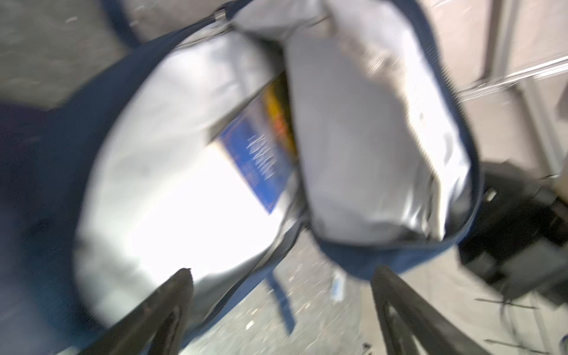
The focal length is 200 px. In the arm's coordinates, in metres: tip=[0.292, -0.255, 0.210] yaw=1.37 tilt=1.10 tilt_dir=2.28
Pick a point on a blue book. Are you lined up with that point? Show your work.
Blue book: at (261, 159)
Spot straight below the gripper: (281, 283)
Offset right in the picture ≈ 0.057 m, ignoring height (the point only appears left of the landing spot because of the viewpoint)
Offset up in the picture ≈ 0.094 m
Picture right, in the arm's axes = (cos(yaw), sin(yaw)) = (cos(1.37), sin(1.37)) = (0.199, 0.980)
Picture up, in the arm's axes = (-sin(yaw), cos(yaw)) = (-0.980, 0.199)
Move = offset right × picture right + offset up × picture up = 0.057 × (0.199, 0.980) + 0.094 × (-0.980, 0.199) = (-0.081, 0.075) m
Goal = tip + move = (0.292, -0.255) + (-0.081, 0.075) = (0.211, -0.180) m
Distance to move = √((-0.081)² + 0.075²) = 0.110 m
Lined up (within 0.02 m)? 0.110 ≥ 0.02, so no
